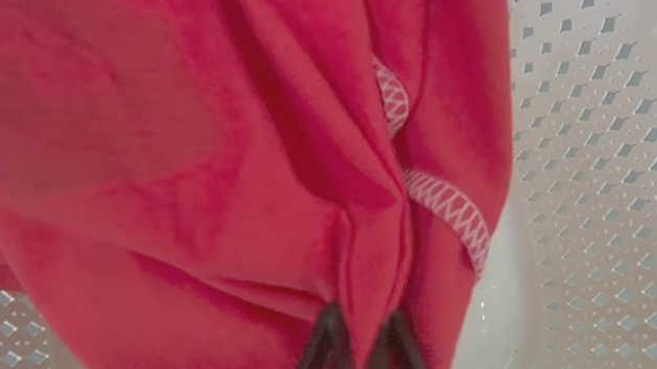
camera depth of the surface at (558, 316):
21.1 centimetres
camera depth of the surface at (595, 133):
20.3 centimetres
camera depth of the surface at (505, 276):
24.5 centimetres
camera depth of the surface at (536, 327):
22.0 centimetres
